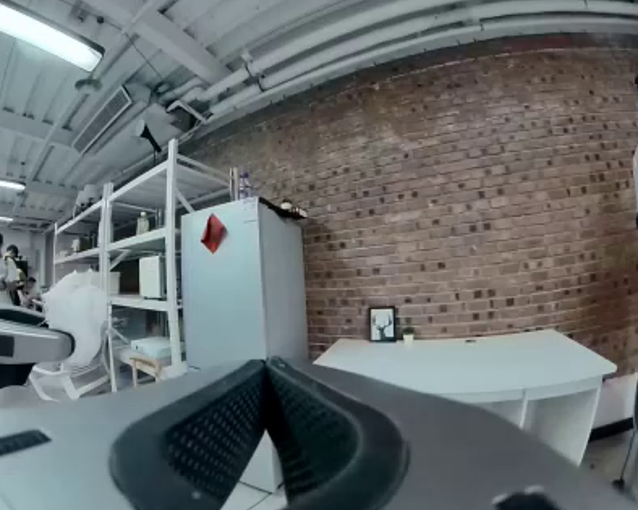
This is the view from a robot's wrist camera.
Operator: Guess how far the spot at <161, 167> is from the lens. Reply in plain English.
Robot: The z-distance from the camera to the spot at <161, 167> is 123 centimeters.
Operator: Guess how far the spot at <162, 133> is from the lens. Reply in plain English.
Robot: The z-distance from the camera to the spot at <162, 133> is 184 centimeters.
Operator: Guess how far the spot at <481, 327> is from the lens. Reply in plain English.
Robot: The z-distance from the camera to the spot at <481, 327> is 125 centimeters.
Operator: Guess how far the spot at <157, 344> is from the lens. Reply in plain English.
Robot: The z-distance from the camera to the spot at <157, 344> is 136 centimeters.
